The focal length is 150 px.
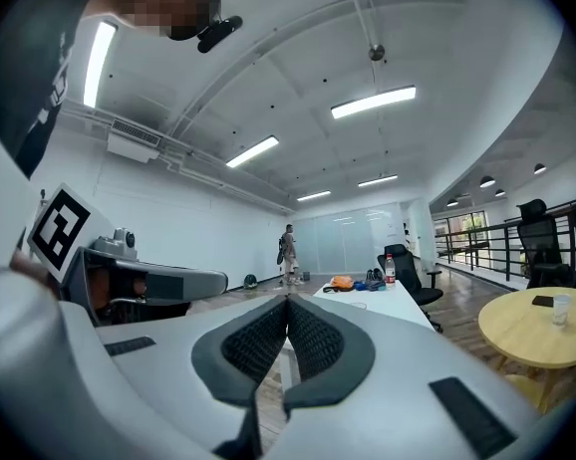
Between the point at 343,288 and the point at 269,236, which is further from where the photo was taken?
the point at 269,236

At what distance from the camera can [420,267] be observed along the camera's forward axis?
4.240 metres

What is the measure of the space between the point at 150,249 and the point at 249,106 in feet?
11.456

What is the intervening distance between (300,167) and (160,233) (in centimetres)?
442.7

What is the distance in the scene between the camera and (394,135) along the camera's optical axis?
3146 mm

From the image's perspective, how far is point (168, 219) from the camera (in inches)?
111.85

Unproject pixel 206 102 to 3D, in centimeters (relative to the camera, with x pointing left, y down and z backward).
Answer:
(138.6, -214.6, -186.3)

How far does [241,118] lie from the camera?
2.610 meters

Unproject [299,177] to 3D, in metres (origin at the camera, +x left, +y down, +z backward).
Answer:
(-0.441, -2.014, -5.568)

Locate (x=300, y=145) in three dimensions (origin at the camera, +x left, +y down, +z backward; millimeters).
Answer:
(-338, -2285, -3726)

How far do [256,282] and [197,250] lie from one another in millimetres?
2068

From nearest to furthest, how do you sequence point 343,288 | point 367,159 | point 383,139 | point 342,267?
1. point 343,288
2. point 383,139
3. point 367,159
4. point 342,267

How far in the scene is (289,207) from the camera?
6.489 m

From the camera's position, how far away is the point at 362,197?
5386 millimetres

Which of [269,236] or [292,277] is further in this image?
[269,236]

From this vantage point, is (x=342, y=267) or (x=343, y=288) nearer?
(x=343, y=288)

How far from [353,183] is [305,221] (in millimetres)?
2553

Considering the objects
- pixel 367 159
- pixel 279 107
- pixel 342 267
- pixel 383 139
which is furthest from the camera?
pixel 342 267

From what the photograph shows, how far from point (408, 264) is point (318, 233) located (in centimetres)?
442.7

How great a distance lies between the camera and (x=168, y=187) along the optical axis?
285.0cm

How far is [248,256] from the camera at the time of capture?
15.487ft

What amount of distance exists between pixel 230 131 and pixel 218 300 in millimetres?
3953

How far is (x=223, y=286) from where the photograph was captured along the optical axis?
14.5 cm
